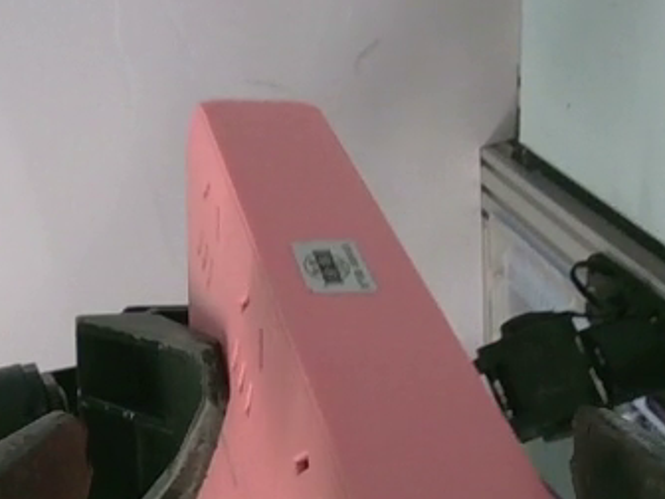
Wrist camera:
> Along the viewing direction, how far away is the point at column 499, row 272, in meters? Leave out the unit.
0.917
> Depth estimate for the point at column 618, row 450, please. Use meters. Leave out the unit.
0.115
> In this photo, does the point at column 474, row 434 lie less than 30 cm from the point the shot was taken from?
yes
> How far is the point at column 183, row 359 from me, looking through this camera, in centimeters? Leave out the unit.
20.0
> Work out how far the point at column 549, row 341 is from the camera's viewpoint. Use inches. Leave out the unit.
23.1
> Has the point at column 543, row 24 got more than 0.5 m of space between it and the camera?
yes
